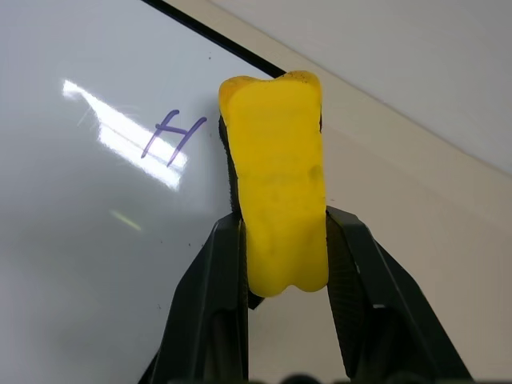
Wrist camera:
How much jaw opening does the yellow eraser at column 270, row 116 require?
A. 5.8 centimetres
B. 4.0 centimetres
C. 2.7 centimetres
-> C
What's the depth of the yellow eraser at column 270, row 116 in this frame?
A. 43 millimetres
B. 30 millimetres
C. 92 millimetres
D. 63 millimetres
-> C
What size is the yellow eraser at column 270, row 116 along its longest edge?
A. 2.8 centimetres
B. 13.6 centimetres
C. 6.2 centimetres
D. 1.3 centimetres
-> C
